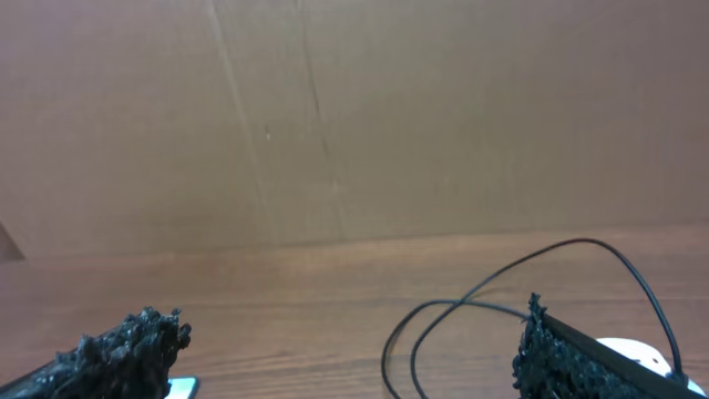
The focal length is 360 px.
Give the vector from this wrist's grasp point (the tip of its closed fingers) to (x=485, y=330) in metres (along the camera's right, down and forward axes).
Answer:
(0.171, 0.134, 0.360)

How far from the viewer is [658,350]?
15.37 inches

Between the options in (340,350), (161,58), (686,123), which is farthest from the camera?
(161,58)

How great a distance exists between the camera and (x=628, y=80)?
499 millimetres

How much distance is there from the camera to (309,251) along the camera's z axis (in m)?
0.693

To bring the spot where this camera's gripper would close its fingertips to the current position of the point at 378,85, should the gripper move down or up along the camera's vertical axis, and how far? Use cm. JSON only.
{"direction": "up", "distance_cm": 20.9}

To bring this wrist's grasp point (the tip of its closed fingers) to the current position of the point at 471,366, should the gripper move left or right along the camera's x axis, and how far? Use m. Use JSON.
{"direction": "right", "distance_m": 0.139}

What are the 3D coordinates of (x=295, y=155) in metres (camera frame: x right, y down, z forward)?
(-0.099, -0.074, 0.637)

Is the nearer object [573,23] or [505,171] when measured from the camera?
[573,23]

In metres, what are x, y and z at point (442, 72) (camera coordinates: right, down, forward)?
(0.136, -0.187, 0.537)

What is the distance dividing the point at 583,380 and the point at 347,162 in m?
0.565

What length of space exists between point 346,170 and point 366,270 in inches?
6.96

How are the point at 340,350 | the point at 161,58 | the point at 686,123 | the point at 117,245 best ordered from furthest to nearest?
the point at 117,245 → the point at 161,58 → the point at 686,123 → the point at 340,350

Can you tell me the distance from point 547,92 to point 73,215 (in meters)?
0.962

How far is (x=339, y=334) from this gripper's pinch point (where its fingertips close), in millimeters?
426

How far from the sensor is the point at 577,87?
20.23 inches

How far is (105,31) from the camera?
23.55 inches

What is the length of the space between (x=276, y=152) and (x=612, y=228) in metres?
0.581

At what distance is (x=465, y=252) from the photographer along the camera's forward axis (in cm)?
60.3

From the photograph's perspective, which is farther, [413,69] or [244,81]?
[244,81]

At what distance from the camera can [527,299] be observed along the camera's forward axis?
1.599ft

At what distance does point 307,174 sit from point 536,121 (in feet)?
1.257

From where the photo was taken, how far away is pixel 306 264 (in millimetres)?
656

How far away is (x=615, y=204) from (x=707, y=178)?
0.122 m

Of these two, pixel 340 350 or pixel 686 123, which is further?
pixel 686 123

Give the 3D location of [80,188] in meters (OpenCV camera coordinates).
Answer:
(-0.574, -0.019, 0.754)

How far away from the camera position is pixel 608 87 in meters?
0.506
